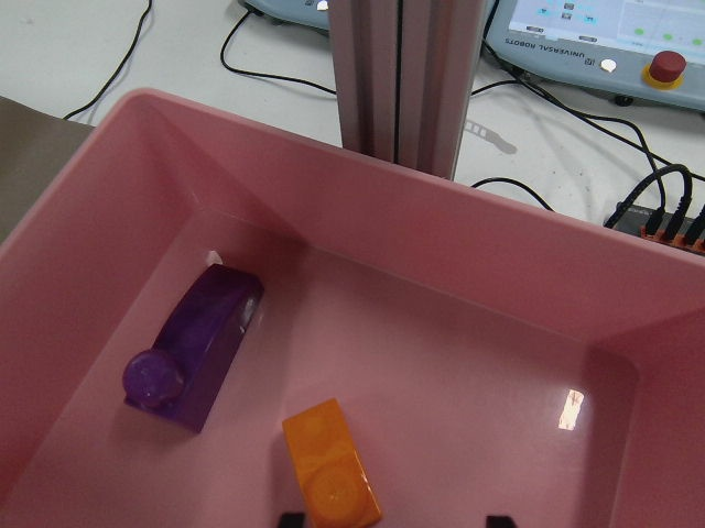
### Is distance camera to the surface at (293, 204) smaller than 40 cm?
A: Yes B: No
A

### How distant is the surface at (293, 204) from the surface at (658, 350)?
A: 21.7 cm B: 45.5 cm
A

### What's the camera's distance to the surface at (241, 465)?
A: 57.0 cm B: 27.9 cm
B

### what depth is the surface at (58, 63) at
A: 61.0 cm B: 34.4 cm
A

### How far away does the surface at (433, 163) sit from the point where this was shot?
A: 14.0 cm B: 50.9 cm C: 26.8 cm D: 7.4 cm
C

